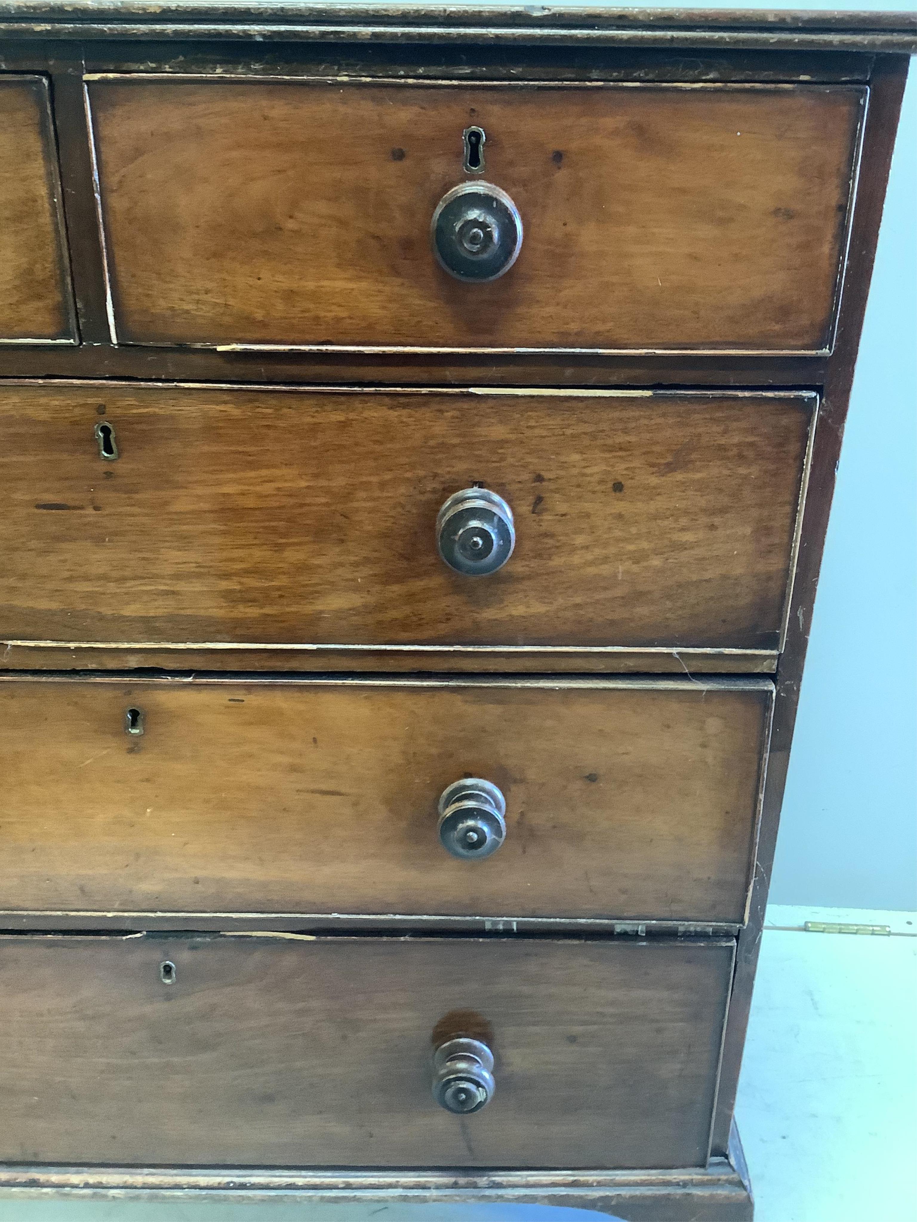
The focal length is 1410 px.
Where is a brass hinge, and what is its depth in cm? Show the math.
Position in the image: (845, 927)
Opposite edges: (802, 926), (890, 930)
Size in the image = √((890 - 802)² + (930 - 926)²) = 88 px
Physical size ≈ 7.0 cm
Distance from the camera = focal length × physical size / size in the image = 1410 × 7.0 / 88 = 112.2 cm
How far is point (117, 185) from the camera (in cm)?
61.6
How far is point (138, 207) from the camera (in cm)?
61.8
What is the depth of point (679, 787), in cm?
70.8
